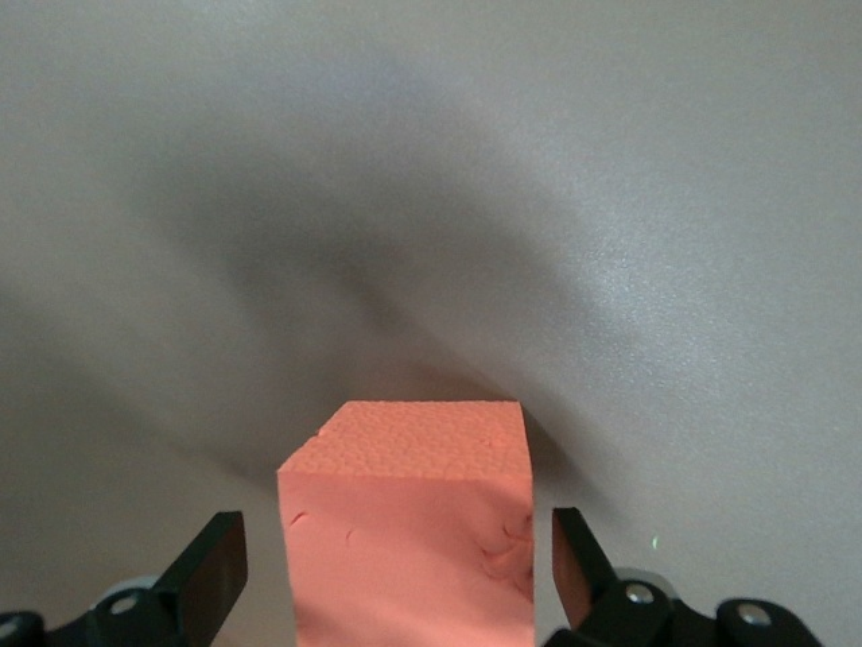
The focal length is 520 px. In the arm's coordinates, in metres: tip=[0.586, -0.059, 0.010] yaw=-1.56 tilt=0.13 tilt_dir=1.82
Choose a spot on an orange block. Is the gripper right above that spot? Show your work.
Orange block: at (406, 533)
Going straight down, the gripper lands at: (399, 515)
Error right in the image ≈ 0.010 m
Error up in the image ≈ 0.023 m (measured parallel to the ground, though from here the point appears below the landing spot)
Image right, in the arm's axes = (cos(yaw), sin(yaw)) = (cos(-1.56), sin(-1.56)) = (0.011, -1.000)
Image up, in the arm's axes = (-sin(yaw), cos(yaw)) = (1.000, 0.011)
Move = error right × image right + error up × image up = 0.010 × (0.011, -1.000) + 0.023 × (1.000, 0.011) = (0.023, -0.010) m
Goal = tip + move = (0.586, -0.059) + (0.023, -0.010) = (0.609, -0.069) m
Distance to move = √(0.023² + (-0.010)²) = 0.025 m
Lined up (within 0.02 m)? 0.025 ≥ 0.02, so no
